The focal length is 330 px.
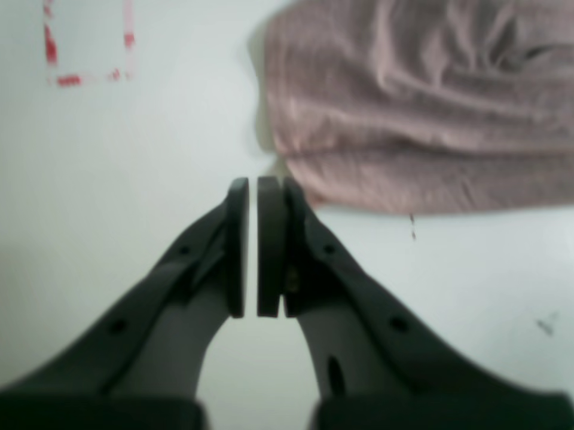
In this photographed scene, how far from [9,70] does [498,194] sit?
1.434 feet

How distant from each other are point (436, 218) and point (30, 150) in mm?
350

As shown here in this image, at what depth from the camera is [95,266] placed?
26.5 cm

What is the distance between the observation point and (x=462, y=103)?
0.870 feet

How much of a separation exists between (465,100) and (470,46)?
0.153 ft

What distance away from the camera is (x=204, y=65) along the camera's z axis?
28.5cm

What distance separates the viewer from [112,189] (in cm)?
27.1

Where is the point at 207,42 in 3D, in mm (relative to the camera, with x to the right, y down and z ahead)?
(-72, -155, 288)

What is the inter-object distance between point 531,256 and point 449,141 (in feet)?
0.335

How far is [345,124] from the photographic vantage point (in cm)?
26.9

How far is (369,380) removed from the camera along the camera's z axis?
0.063 metres

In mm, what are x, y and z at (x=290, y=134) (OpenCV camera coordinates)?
(2, -67, 273)

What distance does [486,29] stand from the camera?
10.75 inches

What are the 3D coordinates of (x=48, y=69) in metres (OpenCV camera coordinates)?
(-0.223, -0.136, 0.285)

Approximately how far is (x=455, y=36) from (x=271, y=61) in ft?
0.496

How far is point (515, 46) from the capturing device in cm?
26.9

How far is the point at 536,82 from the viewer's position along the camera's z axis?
263mm

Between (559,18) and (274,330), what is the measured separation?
33.4 centimetres
